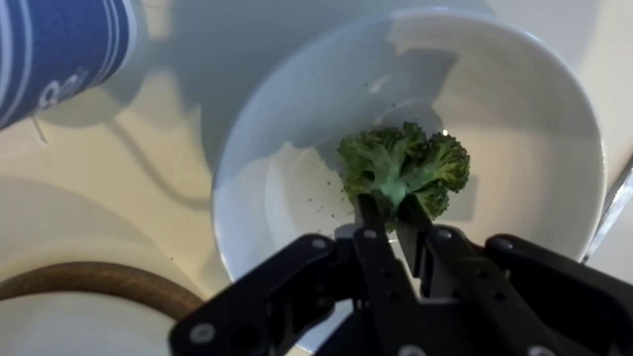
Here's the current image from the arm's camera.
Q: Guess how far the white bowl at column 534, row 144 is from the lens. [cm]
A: 18.4 cm.
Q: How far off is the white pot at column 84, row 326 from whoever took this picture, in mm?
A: 177 mm.
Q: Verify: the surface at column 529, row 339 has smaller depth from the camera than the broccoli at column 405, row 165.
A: Yes.
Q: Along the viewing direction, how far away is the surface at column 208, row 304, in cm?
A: 9.2 cm.
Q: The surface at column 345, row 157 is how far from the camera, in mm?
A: 188 mm.
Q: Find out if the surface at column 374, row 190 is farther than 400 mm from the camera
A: No.
